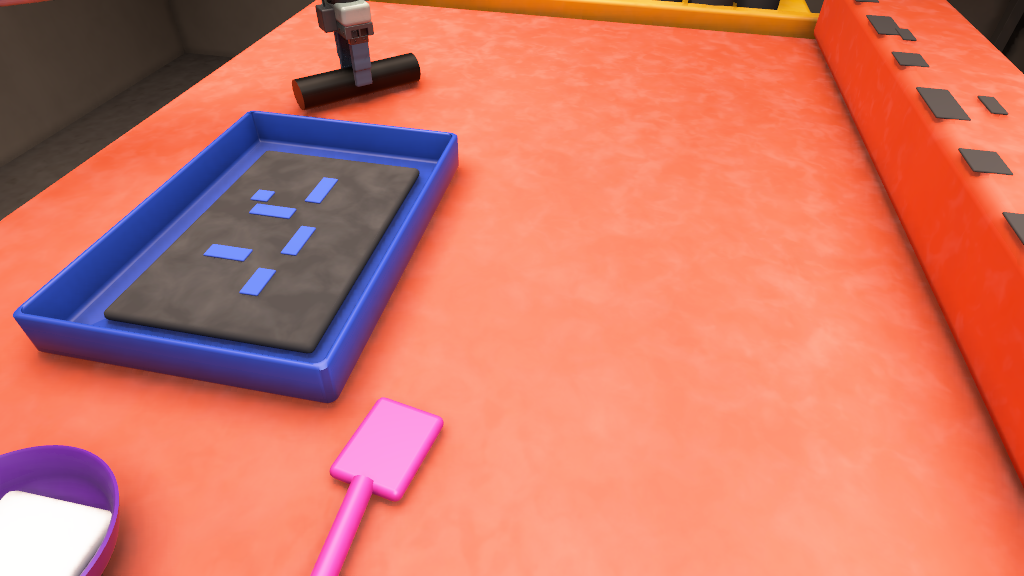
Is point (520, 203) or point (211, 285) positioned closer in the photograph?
point (211, 285)

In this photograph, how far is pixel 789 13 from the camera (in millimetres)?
1353

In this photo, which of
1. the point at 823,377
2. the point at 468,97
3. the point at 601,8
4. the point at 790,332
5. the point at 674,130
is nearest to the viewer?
the point at 823,377

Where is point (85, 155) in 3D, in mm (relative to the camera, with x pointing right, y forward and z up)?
(-1673, 2400, 520)

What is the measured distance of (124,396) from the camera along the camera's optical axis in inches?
23.25

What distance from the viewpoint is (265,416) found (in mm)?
576

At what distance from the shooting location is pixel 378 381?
24.00 inches

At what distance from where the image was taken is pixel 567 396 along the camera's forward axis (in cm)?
60.0

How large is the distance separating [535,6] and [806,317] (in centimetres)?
106.0

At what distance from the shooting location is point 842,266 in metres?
0.757

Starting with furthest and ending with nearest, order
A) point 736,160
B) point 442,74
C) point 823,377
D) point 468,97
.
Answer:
point 442,74 → point 468,97 → point 736,160 → point 823,377

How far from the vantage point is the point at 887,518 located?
0.510 m

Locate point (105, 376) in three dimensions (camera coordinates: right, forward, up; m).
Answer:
(-0.404, 0.609, -0.088)

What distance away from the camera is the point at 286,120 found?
922mm

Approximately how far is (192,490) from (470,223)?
44.6 cm

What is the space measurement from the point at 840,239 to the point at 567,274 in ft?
1.215

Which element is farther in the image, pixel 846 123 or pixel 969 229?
pixel 846 123

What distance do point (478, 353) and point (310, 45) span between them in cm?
93.5

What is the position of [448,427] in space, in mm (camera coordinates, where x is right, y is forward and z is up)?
(-59, 570, -130)

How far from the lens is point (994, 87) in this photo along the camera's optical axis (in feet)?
2.713

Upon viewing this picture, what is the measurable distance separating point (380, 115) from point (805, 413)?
0.795 meters

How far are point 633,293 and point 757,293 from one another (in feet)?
0.479

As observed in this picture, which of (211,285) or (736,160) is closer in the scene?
(211,285)
